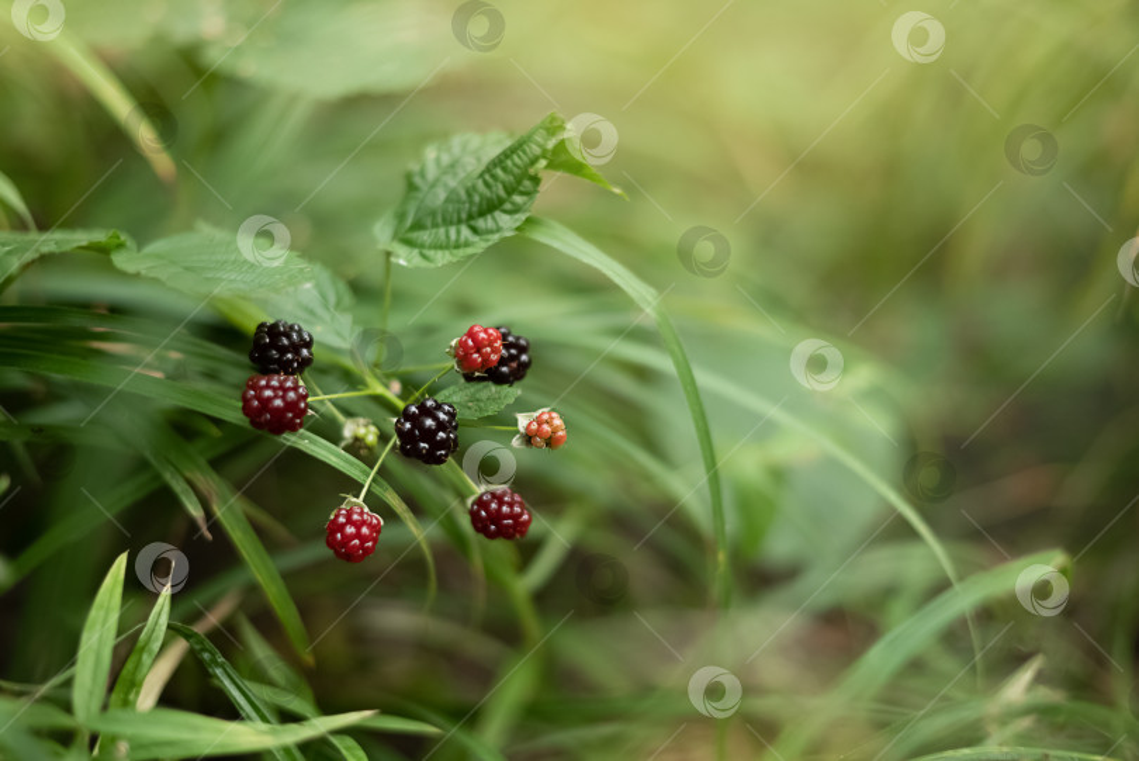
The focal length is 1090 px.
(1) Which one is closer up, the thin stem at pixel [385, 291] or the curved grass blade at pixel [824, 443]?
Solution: thin stem
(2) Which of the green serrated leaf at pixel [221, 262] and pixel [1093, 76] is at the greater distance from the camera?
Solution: pixel [1093, 76]
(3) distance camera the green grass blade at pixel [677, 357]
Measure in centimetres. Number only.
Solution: 23.6
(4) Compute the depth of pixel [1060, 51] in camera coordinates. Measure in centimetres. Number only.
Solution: 36.8
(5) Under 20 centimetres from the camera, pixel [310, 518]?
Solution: no
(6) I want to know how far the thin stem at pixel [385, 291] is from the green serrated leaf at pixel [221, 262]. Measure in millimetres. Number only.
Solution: 33
